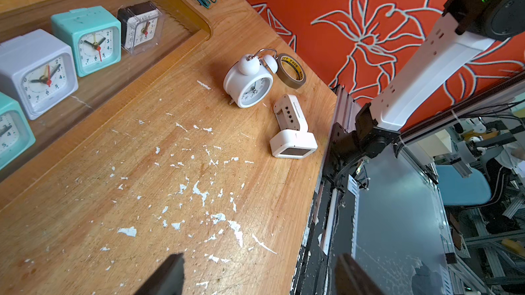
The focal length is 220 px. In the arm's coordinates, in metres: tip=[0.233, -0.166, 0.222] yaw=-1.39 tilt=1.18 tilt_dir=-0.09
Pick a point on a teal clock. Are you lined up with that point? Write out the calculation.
Teal clock: at (86, 28)
Going straight down, the gripper lands at: (150, 291)
Error right in the image ≈ -0.143 m
Error up in the image ≈ 0.217 m
Image right, in the arm's axes = (cos(yaw), sin(yaw)) = (cos(-1.39), sin(-1.39)) = (0.180, -0.984)
Image up, in the arm's axes = (-sin(yaw), cos(yaw)) = (0.984, 0.180)
Move = error right × image right + error up × image up = -0.143 × (0.180, -0.984) + 0.217 × (0.984, 0.180) = (0.188, 0.180) m
New position = tip + move = (0.233, -0.166) + (0.188, 0.180) = (0.421, 0.014) m
Length of the move = √(0.188² + 0.180²) = 0.260 m
Lined up (within 0.02 m)? 0.260 ≥ 0.02, so no
